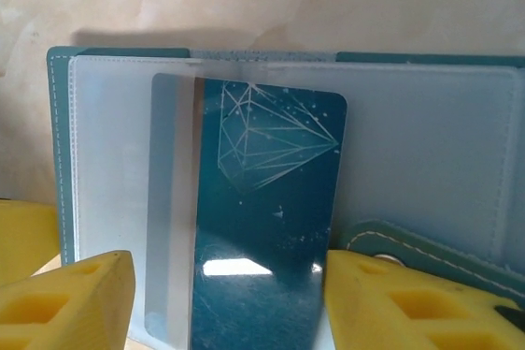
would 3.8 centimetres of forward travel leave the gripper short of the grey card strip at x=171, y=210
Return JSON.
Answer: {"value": false}
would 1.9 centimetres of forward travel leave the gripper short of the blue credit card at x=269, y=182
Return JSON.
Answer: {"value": false}
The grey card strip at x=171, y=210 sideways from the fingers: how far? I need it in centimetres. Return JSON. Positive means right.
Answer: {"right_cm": -1.7}
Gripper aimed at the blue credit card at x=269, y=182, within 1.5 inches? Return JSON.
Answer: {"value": true}
